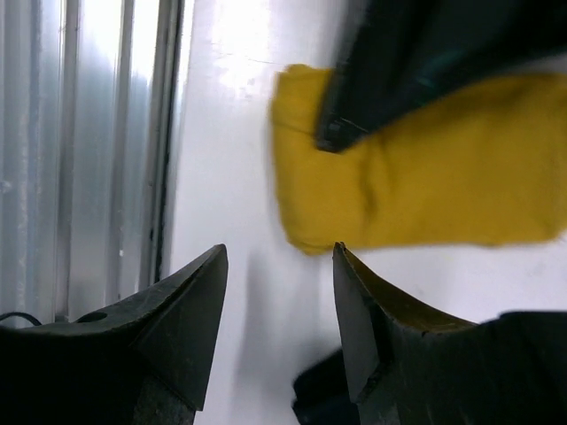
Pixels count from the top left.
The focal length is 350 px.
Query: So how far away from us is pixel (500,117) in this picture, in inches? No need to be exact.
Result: 7 inches
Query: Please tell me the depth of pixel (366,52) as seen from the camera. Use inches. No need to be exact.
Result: 5 inches
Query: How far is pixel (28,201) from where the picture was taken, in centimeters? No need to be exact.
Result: 19 centimeters
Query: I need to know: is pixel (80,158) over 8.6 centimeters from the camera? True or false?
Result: true
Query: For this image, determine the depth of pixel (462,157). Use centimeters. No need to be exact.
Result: 17 centimeters
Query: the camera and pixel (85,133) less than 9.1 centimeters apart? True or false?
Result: false
